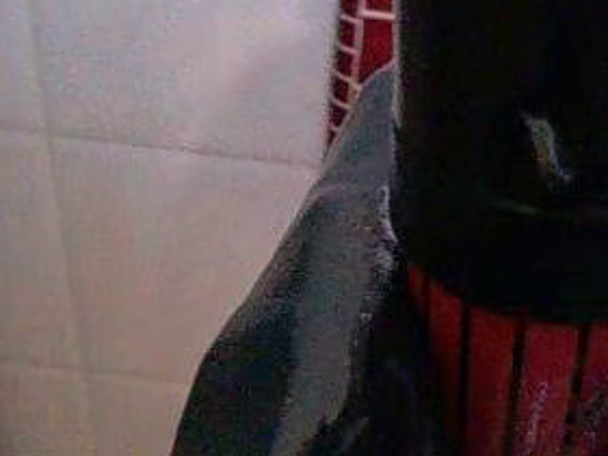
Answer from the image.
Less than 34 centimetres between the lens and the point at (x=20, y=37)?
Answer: no
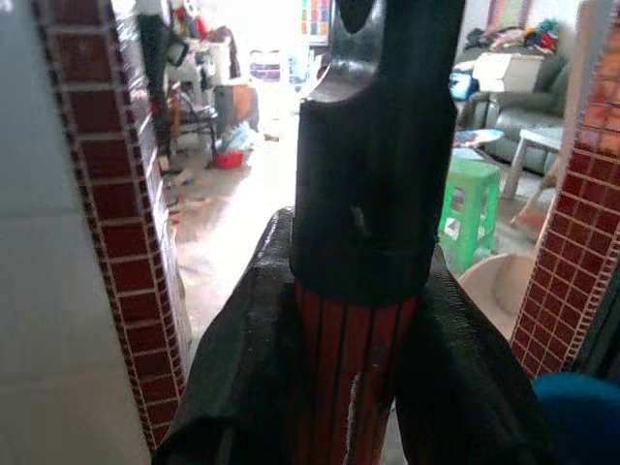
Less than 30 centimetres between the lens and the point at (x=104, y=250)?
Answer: no
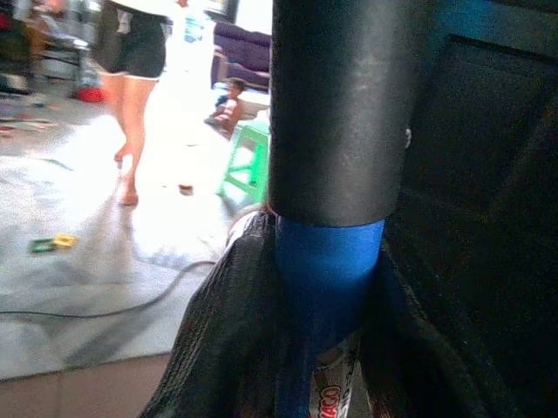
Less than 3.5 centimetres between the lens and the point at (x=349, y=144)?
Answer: no
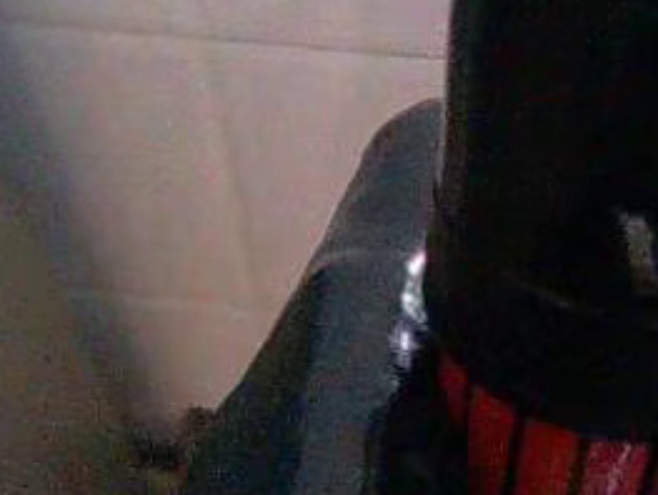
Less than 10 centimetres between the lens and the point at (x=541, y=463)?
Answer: yes
